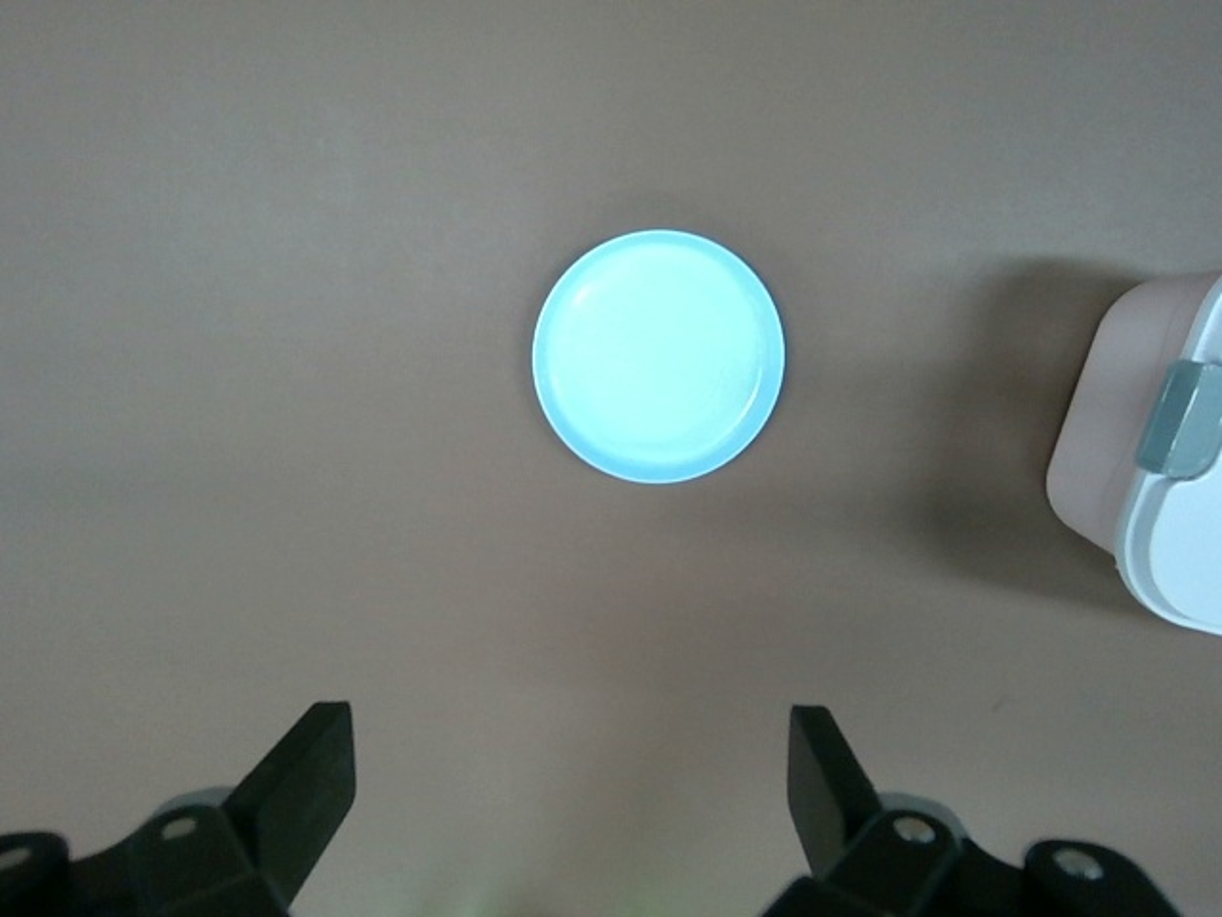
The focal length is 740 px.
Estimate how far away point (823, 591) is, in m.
0.605
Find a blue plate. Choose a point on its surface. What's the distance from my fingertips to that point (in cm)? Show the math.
Where the fingertips would meet: at (570, 746), depth ~ 16.4 cm
Blue plate: at (659, 342), depth ~ 55.5 cm
Ahead = object depth - fingertip depth = 55.5 - 16.4 = 39.1 cm
Right of the fingertips ~ 4.2 cm
Down from the fingertips ~ -15.5 cm
Distance = sqrt(ahead**2 + right**2 + down**2) = sqrt(39.1**2 + 4.2**2 + (-15.5)**2) = 42.3 cm
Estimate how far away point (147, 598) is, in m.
0.616
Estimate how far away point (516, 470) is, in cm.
58.6
